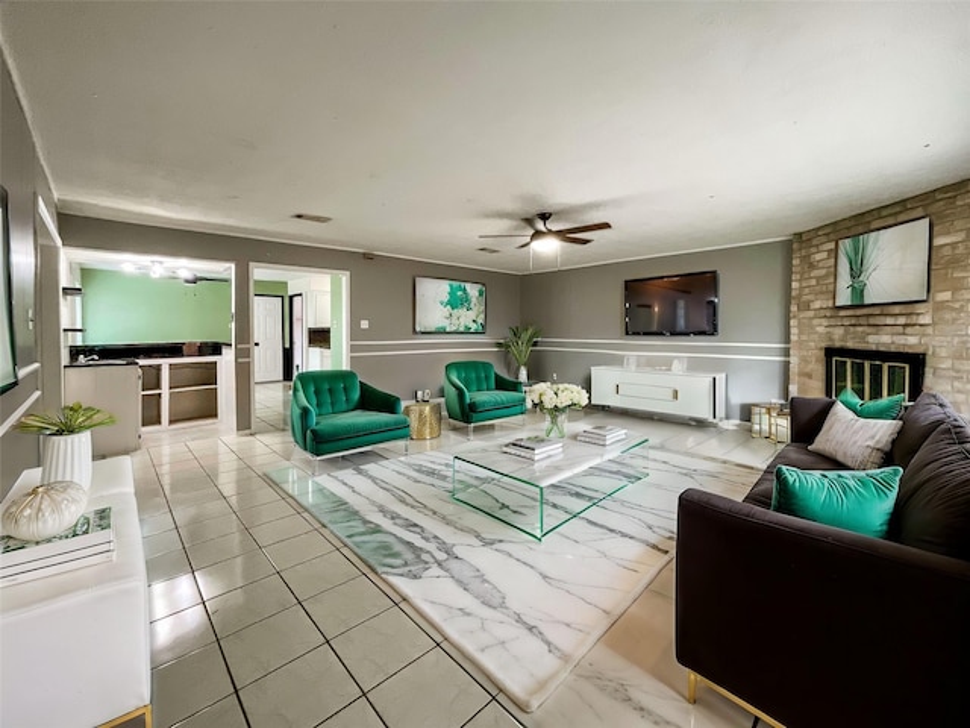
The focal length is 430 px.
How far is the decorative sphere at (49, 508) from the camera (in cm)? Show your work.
Edges: (0, 524), (87, 495)
Actual size ≈ 28.8 cm
Apparent size = √((87 - 0)² + (524 - 495)²) = 92 px
Depth = focal length · actual size / apparent size = 430 · 28.8 / 92 = 134.6 cm
